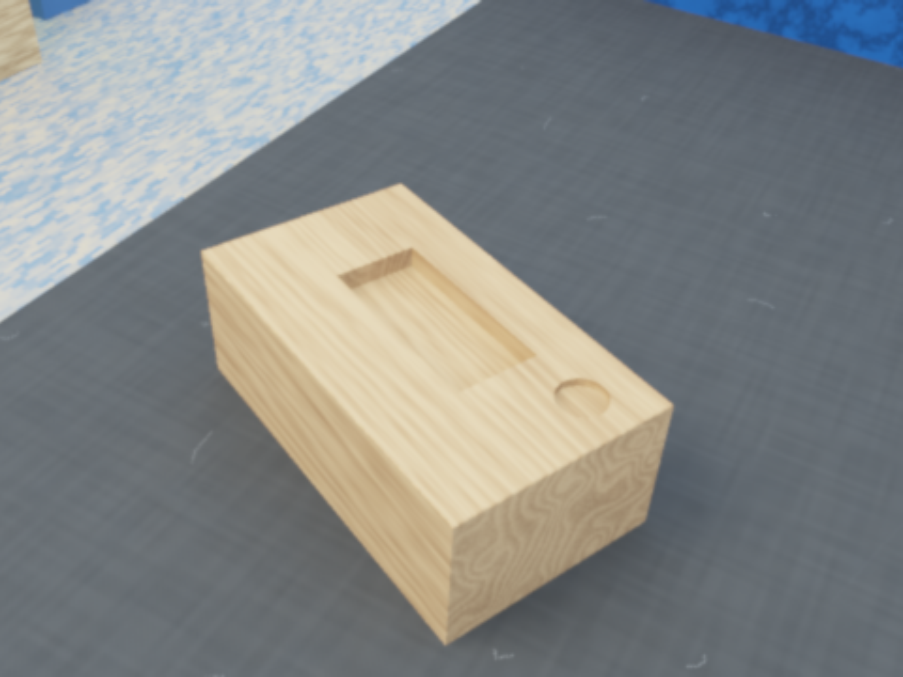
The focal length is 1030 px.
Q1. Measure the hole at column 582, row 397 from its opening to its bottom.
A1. 0.4cm

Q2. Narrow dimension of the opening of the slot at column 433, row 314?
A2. 3.8cm

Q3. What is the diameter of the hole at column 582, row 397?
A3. 2.1cm

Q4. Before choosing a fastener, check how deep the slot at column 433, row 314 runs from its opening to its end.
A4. 1.0cm

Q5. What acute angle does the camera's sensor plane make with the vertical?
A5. 40°

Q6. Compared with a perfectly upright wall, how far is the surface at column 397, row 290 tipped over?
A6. 90°

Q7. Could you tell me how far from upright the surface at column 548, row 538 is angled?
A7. 0°

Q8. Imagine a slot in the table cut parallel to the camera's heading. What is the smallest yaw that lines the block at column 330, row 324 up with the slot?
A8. 38°

